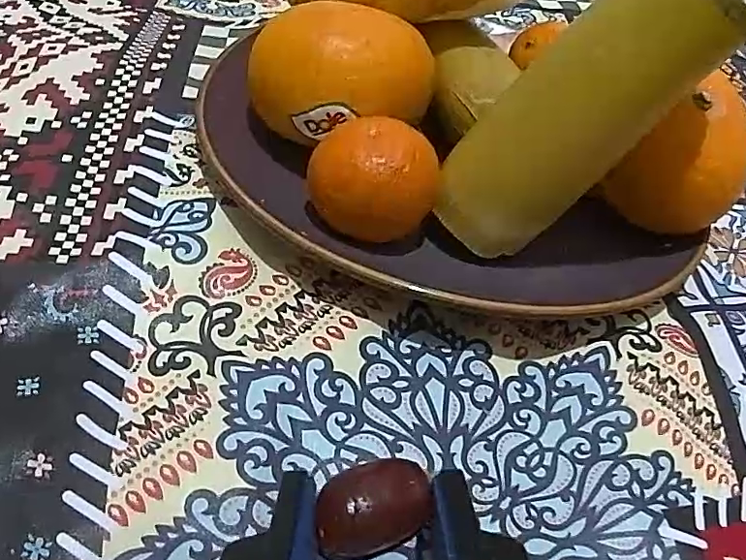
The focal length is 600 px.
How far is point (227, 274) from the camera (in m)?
0.162
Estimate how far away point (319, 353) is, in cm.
15.2
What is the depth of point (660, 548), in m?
0.129
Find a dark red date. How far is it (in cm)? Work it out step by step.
Position in the image: (373, 508)
Edge pixels: (358, 466), (386, 549)
Size in pixels = sqrt((386 - 358)^2 + (549 - 466)^2) = 88 px
Real size: about 1.8 cm
Depth = focal length * real size / size in pixels = 600 * 1.8 / 88 = 12.3 cm
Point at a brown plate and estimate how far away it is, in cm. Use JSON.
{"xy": [588, 263], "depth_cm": 18.6}
